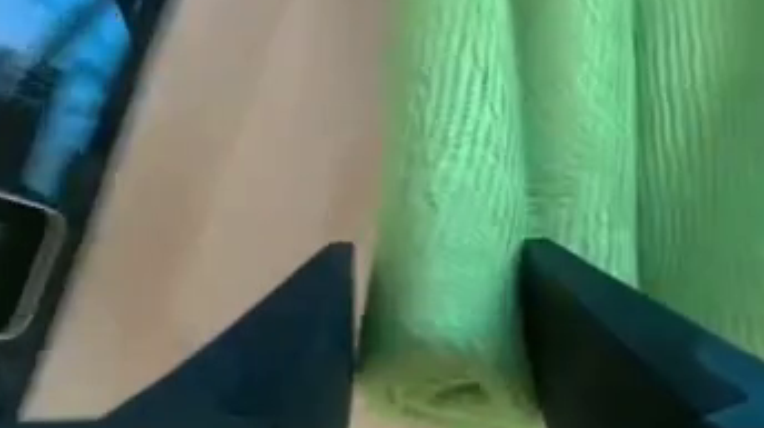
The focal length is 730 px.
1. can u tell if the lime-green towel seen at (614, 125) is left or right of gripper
Should be right.
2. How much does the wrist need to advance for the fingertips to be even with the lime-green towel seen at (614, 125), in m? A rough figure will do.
Approximately 0.01 m.
